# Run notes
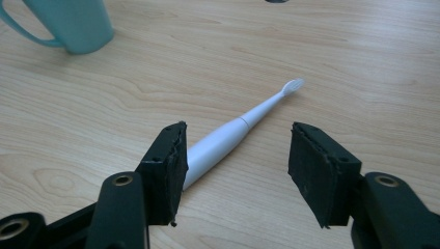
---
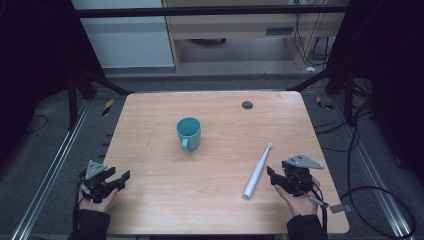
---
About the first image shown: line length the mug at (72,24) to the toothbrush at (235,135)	244 mm
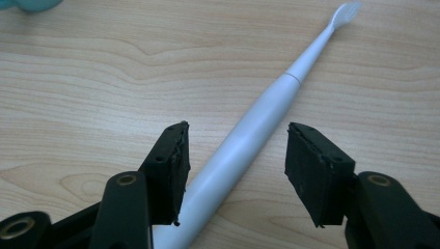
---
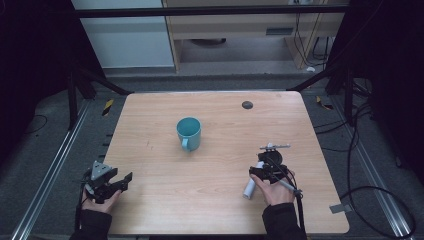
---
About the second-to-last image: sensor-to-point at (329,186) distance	71 mm
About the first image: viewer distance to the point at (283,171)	193 mm
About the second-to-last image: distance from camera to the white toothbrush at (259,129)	155 mm
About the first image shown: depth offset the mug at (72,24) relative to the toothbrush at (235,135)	73 mm
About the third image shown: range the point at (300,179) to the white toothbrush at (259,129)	68 mm
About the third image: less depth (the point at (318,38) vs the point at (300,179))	the point at (300,179)
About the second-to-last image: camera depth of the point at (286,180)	161 mm
